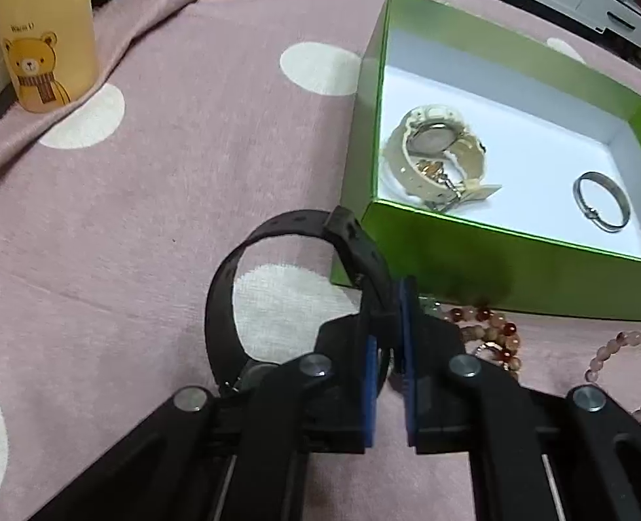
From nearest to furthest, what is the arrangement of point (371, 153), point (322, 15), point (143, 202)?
point (371, 153)
point (143, 202)
point (322, 15)

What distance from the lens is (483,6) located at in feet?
1.342

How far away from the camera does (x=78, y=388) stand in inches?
6.08

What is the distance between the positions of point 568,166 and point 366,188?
24.2cm

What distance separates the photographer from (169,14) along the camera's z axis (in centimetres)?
27.3

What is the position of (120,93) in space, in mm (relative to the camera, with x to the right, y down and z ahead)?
(-141, -104, 233)

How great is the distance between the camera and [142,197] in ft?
0.673

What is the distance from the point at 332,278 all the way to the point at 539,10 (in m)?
2.097

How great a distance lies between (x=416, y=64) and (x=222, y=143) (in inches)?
6.91

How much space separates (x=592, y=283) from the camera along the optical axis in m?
0.180

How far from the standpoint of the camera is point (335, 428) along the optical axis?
0.242ft

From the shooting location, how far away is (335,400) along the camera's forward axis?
0.262ft

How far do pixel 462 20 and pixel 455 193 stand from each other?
14.5cm

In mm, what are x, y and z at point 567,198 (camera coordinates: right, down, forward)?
(195, -44, 274)

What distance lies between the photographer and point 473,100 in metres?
0.305

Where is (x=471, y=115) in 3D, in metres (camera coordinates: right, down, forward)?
(0.121, -0.115, 0.293)

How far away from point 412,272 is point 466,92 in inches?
8.24

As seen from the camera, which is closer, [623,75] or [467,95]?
[467,95]

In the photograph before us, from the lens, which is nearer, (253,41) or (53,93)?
(53,93)

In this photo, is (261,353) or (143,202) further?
(143,202)

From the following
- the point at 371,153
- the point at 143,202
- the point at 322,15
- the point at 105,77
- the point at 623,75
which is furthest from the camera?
the point at 623,75

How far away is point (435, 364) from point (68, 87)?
0.869 feet

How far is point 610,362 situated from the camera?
211 millimetres
